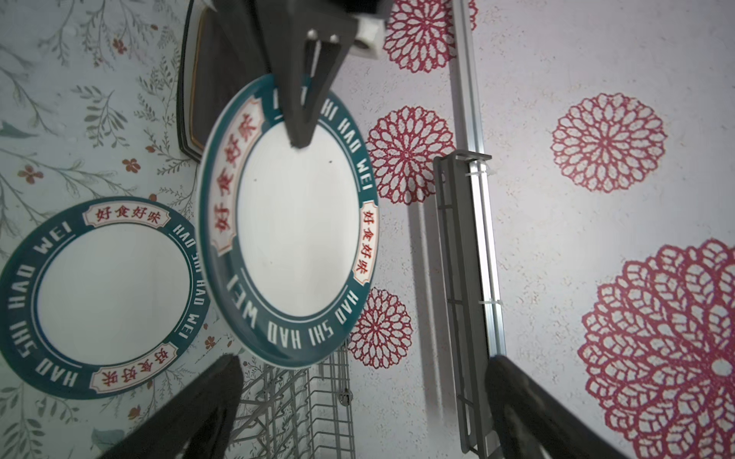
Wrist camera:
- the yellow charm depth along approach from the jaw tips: Not in this picture.
